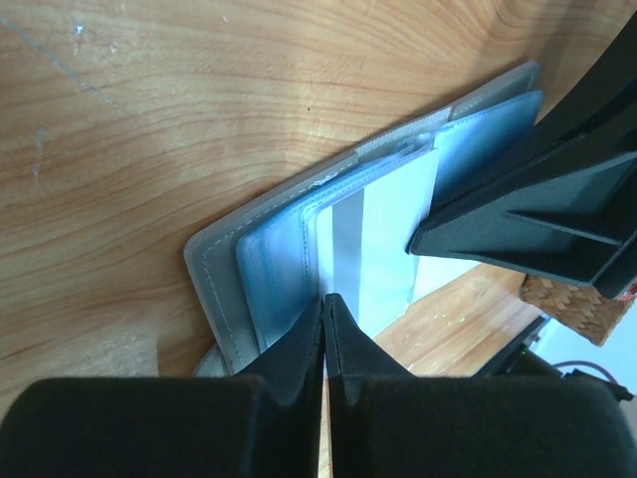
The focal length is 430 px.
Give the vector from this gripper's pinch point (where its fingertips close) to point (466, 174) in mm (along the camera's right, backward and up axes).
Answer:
(58, -25, 46)

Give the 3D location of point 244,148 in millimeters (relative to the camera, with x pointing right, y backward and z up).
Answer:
(-18, -103, 21)

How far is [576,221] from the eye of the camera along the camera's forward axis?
0.166 m

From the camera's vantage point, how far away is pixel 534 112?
0.189 metres

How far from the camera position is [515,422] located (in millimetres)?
31

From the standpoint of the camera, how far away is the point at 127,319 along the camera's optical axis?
10.5 centimetres

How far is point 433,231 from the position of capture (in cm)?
16.4

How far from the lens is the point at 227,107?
0.094 metres

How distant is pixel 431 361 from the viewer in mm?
323

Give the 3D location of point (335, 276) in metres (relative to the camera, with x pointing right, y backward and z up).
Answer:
(0.006, -0.149, -0.013)

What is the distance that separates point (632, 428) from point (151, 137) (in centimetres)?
53.3

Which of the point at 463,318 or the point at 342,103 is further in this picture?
the point at 463,318

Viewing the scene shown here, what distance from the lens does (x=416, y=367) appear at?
12.04 inches

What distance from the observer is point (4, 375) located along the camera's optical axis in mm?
90

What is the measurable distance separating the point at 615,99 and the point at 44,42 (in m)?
0.170

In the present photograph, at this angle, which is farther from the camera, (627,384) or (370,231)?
(627,384)

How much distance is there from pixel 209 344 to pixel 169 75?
0.081 metres

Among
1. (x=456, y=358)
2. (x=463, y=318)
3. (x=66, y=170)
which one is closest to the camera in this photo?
(x=66, y=170)

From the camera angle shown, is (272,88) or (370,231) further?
(370,231)

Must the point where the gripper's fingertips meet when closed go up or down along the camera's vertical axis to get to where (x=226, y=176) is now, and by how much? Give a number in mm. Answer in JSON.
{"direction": "up", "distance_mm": 35}

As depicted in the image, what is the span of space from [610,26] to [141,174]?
25.4 centimetres

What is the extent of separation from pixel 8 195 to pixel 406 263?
13.8 cm

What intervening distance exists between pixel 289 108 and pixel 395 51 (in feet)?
0.127

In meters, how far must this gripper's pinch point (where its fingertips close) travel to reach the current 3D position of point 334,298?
0.018

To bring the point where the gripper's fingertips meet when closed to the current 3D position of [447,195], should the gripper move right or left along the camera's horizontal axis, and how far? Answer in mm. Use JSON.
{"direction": "right", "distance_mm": 49}

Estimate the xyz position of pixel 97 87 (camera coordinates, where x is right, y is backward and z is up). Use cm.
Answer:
(-3.8, -7.5, 2.6)

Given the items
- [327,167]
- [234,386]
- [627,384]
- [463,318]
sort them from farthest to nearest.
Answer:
1. [627,384]
2. [463,318]
3. [327,167]
4. [234,386]
